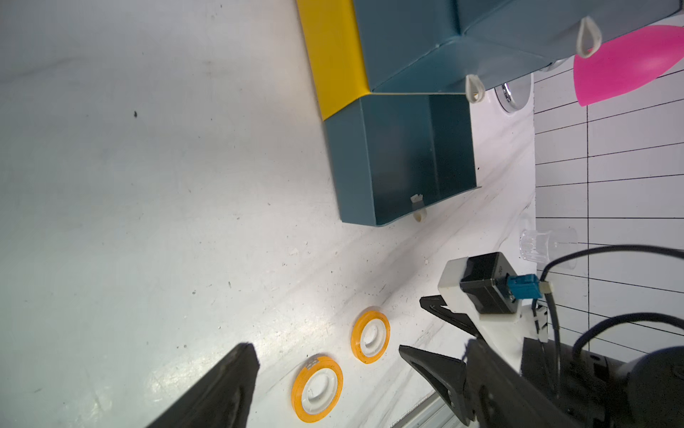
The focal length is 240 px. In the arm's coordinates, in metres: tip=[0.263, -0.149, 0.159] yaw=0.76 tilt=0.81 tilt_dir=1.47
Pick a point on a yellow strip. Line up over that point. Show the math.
Yellow strip: pixel (328, 18)
Going straight down, the gripper lands at: (248, 281)
Offset right in the picture ≈ 0.046 m
Offset up in the picture ≈ 0.203 m
Picture right, in the arm's axes = (cos(yaw), sin(yaw)) = (cos(0.76), sin(0.76)) = (0.725, 0.689)
Picture up, in the arm's axes = (-sin(yaw), cos(yaw)) = (-0.689, 0.725)
Move = offset right × picture right + offset up × picture up = 0.046 × (0.725, 0.689) + 0.203 × (-0.689, 0.725) = (-0.107, 0.179) m
Target = tip + move = (0.263, -0.149) + (-0.107, 0.179) = (0.156, 0.030) m
Distance to move = √((-0.107)² + 0.179²) = 0.209 m
Lined up before the move (within 0.02 m)? 0.209 ≥ 0.02, so no
